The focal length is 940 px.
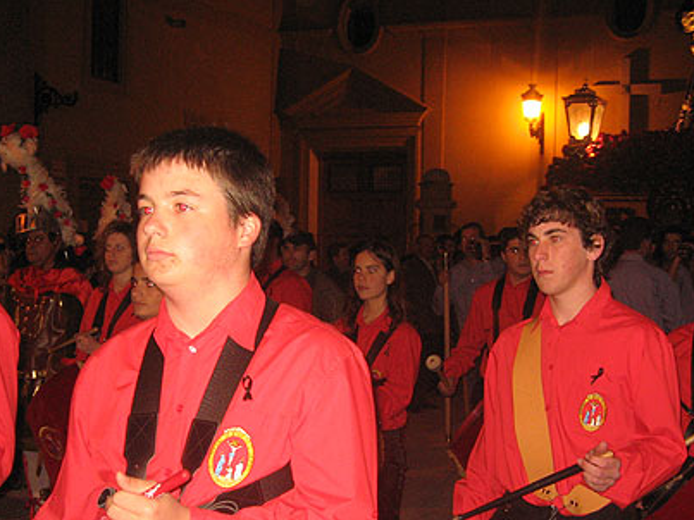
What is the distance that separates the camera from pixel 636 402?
3.37 meters

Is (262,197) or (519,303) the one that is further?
(519,303)

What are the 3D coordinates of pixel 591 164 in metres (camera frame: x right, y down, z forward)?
(3.50, -1.36, 13.58)

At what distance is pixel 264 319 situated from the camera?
237cm

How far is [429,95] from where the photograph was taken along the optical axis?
73.9ft

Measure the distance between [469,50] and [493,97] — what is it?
1.28 m

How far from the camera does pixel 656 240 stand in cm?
1250

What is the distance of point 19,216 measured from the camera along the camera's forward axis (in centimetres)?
879

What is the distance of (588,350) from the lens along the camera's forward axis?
137 inches

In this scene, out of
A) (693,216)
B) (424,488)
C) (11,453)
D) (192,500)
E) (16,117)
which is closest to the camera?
(192,500)

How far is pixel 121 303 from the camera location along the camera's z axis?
6.73 metres

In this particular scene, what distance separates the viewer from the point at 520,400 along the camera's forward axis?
3.55 meters

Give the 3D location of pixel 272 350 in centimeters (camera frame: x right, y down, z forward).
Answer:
(-18, 22, 227)

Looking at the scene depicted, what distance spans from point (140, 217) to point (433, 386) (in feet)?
27.9

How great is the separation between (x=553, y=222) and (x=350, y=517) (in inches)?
73.4

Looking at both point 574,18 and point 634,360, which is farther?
point 574,18

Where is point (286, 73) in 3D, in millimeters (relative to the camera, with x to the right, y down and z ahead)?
(-1543, -4777, 24444)

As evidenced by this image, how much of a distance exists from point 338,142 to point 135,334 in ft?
70.0

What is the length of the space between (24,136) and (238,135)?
6750 millimetres

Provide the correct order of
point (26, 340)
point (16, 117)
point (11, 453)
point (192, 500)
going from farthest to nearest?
point (16, 117) → point (26, 340) → point (11, 453) → point (192, 500)

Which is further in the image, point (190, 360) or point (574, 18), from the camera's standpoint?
point (574, 18)

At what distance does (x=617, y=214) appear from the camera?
43.7 feet

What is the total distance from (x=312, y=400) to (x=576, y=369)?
159 centimetres
